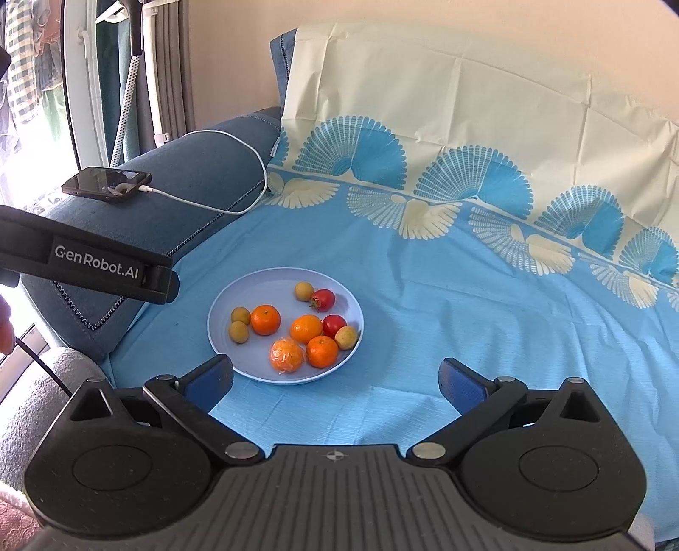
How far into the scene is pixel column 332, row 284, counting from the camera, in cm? About 45.4 cm from the camera.
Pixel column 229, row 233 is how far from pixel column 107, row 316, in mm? Roughly 280 mm.
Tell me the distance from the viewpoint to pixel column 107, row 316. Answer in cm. Pixel column 107, row 316 sits about 33.9 cm away.
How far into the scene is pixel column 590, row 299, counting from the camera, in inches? About 18.6 in from the camera.
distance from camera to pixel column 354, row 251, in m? Estimated at 0.548 m.
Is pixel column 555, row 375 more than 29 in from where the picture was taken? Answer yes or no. no
